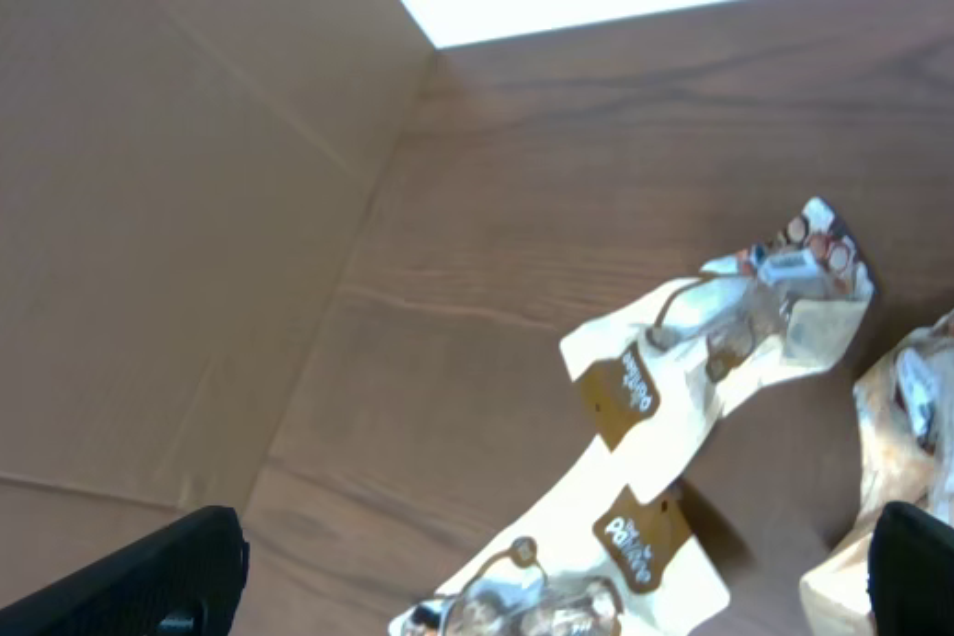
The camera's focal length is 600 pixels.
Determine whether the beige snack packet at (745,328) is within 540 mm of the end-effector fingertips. yep
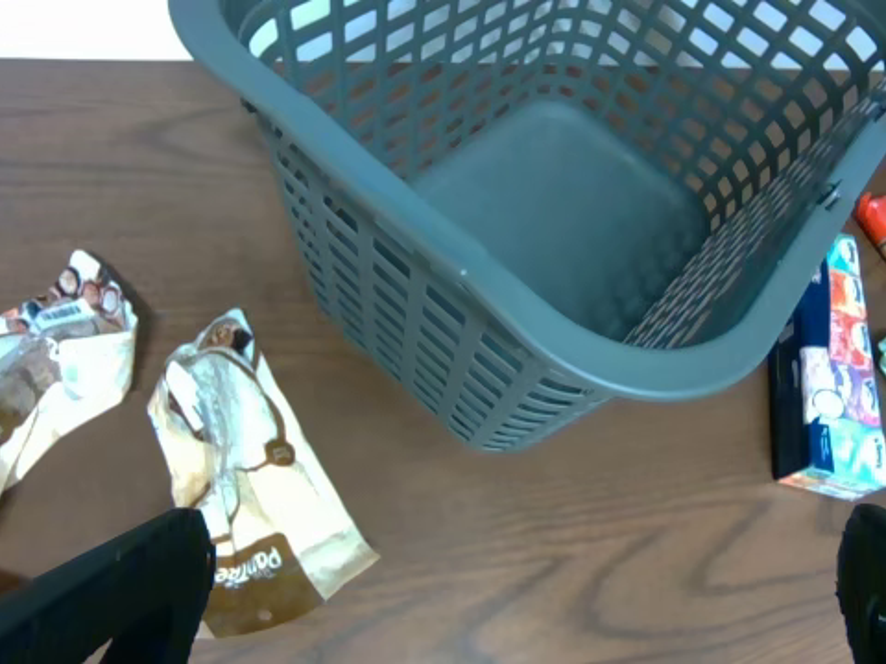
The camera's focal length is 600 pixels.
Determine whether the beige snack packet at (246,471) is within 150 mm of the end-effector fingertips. nope
